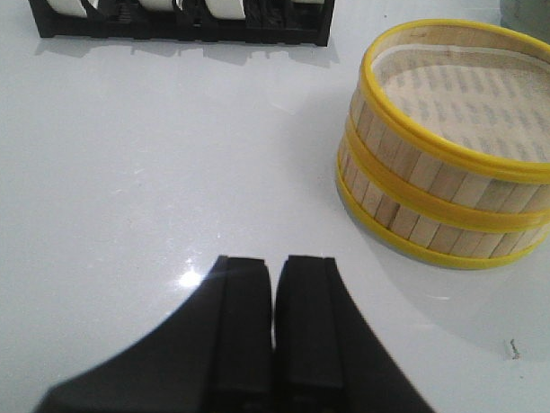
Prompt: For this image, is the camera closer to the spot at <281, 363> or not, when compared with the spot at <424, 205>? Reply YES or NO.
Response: YES

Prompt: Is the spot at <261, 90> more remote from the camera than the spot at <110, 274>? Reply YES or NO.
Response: YES

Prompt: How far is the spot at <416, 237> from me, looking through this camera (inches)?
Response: Its depth is about 15.4 inches.

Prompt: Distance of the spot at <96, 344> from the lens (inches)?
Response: Maybe 13.1 inches.

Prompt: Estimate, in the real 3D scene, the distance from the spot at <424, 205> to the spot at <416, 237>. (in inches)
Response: ~1.6 inches

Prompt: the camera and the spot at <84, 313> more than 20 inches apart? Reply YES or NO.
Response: NO

